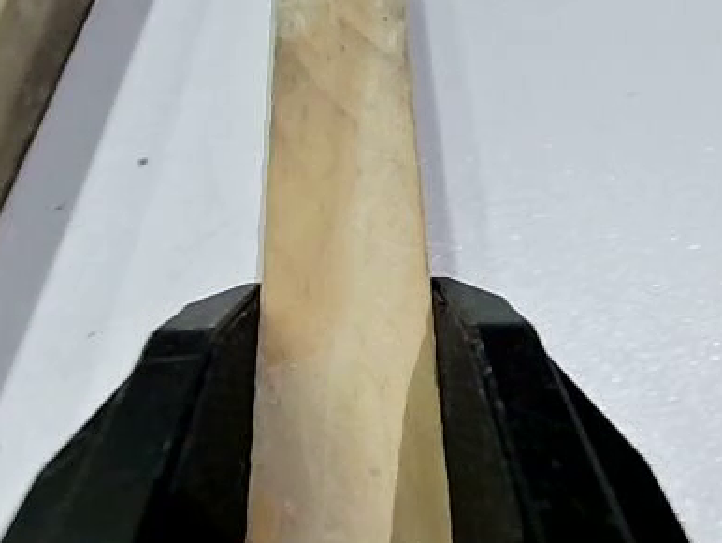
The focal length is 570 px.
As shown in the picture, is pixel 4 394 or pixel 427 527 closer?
pixel 427 527

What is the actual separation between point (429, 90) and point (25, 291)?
0.344 feet

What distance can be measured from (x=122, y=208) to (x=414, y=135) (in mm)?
68

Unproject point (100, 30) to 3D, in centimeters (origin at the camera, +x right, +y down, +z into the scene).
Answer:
(-7.2, -6.6, 15.3)

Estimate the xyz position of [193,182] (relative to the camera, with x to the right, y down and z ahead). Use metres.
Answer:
(-0.039, -0.021, 0.131)

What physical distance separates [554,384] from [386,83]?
0.074m

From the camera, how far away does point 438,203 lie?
0.129m

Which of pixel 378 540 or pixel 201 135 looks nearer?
pixel 378 540

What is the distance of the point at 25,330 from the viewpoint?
11.4cm

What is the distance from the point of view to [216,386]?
0.244 feet

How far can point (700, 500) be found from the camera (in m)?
0.098

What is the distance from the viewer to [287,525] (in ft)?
0.264

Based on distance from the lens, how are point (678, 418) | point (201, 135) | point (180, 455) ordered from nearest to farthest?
point (180, 455)
point (678, 418)
point (201, 135)

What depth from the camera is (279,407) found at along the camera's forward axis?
0.089 m

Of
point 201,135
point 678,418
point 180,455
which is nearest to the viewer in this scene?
point 180,455

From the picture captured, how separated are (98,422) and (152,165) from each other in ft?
0.270

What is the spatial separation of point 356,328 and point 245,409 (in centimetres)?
2.2

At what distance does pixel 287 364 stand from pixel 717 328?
0.269ft

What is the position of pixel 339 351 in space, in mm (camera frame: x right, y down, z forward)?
(-4, 13, 93)

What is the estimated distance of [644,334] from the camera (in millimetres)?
112

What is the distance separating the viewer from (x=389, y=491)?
83 mm

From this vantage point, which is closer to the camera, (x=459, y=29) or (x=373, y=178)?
(x=373, y=178)

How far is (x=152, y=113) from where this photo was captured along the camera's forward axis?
139 millimetres
